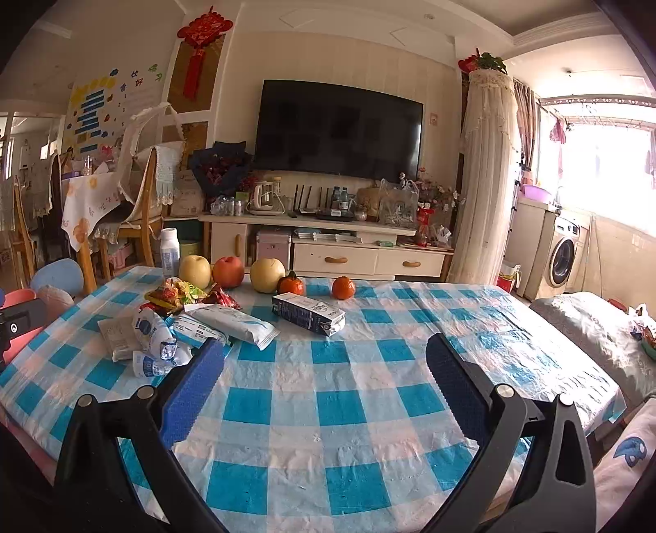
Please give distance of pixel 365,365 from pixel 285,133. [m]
1.65
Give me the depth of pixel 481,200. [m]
1.48
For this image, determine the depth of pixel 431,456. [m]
0.20
